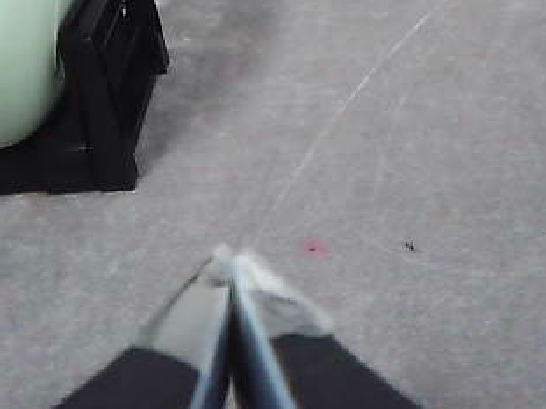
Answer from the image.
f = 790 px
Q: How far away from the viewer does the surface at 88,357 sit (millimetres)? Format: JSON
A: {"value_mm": 287}
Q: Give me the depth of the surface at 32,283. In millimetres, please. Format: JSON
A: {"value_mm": 320}
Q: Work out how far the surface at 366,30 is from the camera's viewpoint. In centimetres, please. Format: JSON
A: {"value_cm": 44.6}
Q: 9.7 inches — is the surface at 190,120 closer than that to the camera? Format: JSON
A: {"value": false}
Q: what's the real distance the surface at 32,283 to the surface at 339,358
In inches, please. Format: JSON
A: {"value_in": 9.7}
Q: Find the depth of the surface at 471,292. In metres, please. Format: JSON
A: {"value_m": 0.289}
